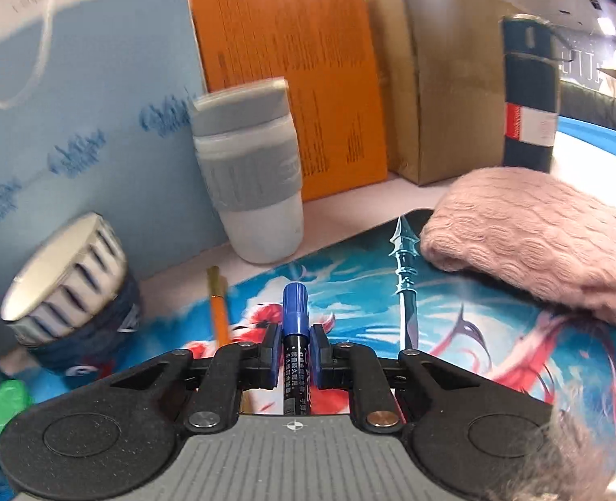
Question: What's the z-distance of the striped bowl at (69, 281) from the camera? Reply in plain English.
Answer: The distance between the lens and the striped bowl at (69, 281) is 0.134 meters.

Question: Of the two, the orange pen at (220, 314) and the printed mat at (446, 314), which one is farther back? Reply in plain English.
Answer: Between the orange pen at (220, 314) and the printed mat at (446, 314), the more distant from the lens is the orange pen.

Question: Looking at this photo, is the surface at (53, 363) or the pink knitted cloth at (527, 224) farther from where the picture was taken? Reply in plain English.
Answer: Between the surface at (53, 363) and the pink knitted cloth at (527, 224), the object deeper in the scene is the pink knitted cloth at (527, 224).

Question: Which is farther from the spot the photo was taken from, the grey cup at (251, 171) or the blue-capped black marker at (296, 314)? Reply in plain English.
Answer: Given the grey cup at (251, 171) and the blue-capped black marker at (296, 314), the farther one from the lens is the grey cup.

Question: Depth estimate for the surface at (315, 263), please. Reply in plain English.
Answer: From the lens, the surface at (315, 263) is about 0.252 meters away.

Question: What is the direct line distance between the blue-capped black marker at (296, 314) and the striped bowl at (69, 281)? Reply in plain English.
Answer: The vector from the blue-capped black marker at (296, 314) to the striped bowl at (69, 281) has a length of 0.133 meters.

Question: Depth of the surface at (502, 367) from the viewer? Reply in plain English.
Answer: The surface at (502, 367) lies at roughly 0.141 meters from the camera.

